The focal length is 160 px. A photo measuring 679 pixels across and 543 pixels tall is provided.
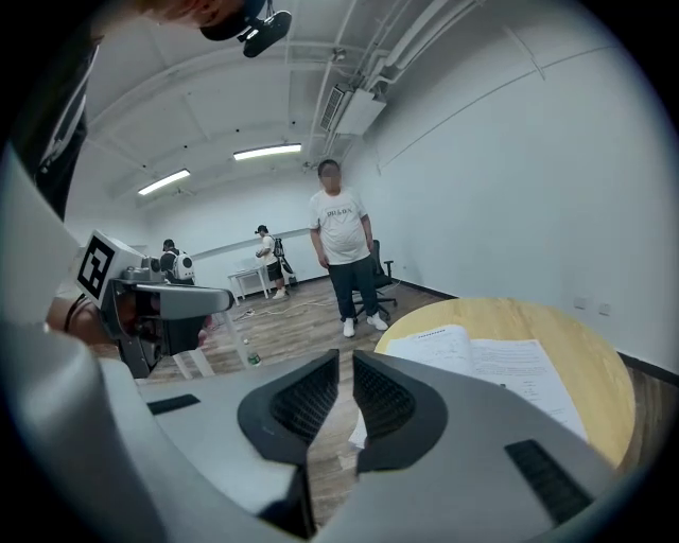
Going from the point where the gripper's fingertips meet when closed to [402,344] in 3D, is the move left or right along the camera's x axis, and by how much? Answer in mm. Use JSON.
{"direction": "right", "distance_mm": 148}

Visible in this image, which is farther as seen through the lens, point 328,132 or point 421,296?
point 328,132

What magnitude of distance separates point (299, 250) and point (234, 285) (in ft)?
6.51

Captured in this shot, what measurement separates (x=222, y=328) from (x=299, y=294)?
66.98 inches

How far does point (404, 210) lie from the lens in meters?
2.31

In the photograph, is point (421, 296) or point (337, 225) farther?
point (421, 296)

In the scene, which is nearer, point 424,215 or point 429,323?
point 429,323

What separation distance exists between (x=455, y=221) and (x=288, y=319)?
8.445ft

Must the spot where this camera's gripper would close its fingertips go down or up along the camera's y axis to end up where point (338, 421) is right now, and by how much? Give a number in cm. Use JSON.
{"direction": "down", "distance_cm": 82.1}

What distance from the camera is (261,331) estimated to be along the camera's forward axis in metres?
2.03

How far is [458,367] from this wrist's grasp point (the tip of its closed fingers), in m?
0.27

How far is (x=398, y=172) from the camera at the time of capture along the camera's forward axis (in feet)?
7.17

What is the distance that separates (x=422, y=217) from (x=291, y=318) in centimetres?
239.6

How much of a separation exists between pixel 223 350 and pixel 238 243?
303.2 centimetres

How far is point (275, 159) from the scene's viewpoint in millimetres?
3245

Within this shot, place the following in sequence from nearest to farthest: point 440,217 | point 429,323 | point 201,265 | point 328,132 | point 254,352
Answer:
1. point 429,323
2. point 254,352
3. point 440,217
4. point 328,132
5. point 201,265

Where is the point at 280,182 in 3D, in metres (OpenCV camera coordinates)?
(-1.652, -2.419, 3.804)

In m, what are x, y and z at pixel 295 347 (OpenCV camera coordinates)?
(-0.498, 0.788, 1.579)

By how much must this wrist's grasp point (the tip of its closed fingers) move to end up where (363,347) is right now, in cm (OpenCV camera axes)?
(20.0, 63.2, 129.1)

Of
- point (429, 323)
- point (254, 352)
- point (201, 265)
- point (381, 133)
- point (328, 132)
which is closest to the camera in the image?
point (429, 323)

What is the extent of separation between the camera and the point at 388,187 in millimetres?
2510

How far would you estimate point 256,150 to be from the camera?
7.141 ft

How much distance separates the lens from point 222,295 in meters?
0.16

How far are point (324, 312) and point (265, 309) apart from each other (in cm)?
134.0

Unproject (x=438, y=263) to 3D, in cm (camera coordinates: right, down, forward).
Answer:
(127.4, -12.9, 193.7)

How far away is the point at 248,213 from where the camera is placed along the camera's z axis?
3.71 meters

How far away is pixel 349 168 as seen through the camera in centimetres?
364.8
